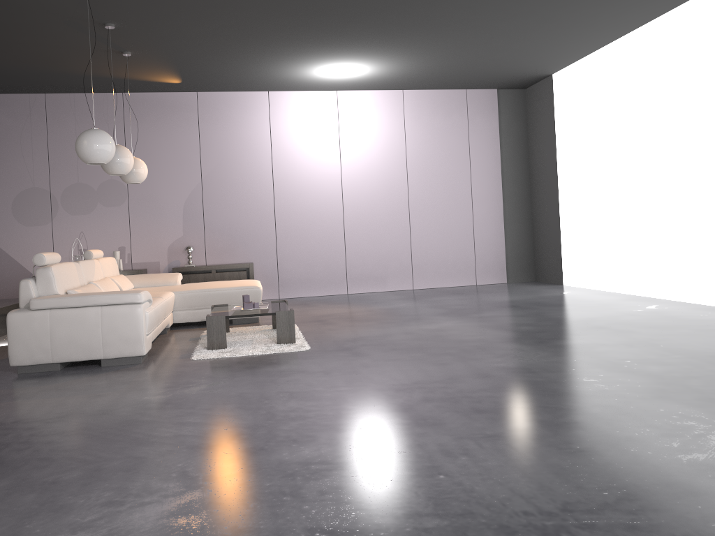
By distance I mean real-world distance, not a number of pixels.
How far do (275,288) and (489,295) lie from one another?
303 centimetres

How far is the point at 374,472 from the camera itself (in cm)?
226

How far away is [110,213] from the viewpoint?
27.9 ft

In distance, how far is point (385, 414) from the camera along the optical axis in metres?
2.97

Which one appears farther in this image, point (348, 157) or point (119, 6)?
point (348, 157)

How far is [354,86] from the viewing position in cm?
886

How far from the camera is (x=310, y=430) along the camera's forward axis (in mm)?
2776

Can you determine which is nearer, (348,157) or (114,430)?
(114,430)

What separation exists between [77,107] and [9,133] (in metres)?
0.94

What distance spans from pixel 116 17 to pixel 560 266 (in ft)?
21.3

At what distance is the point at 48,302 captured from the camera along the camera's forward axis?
4.43m

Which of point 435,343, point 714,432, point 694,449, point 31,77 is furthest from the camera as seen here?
point 31,77

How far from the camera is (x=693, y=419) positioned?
2.65m

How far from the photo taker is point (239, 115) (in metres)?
8.83

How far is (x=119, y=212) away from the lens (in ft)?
28.0

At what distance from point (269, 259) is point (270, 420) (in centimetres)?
601

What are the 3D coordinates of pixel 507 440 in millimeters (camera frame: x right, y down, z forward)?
(612, 827, 2515)

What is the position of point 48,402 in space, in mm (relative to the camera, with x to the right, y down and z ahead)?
(-1775, 947, 3552)

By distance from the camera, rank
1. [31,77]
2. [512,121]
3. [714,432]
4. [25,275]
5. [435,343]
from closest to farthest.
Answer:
[714,432]
[435,343]
[31,77]
[25,275]
[512,121]

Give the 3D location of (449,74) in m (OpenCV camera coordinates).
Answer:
(1.26, -2.24, 8.47)

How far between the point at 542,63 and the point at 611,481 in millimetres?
7040

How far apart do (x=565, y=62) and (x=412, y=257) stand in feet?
11.3
